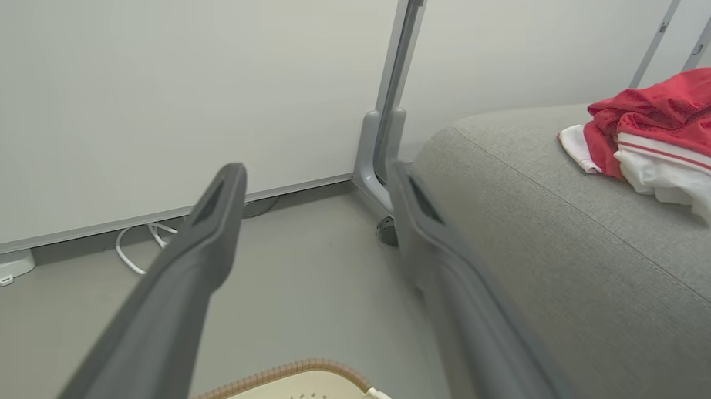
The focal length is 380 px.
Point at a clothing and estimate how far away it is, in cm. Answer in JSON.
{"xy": [691, 134], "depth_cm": 38.3}
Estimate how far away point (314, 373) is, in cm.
41.0
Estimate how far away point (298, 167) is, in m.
0.813
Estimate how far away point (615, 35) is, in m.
1.132
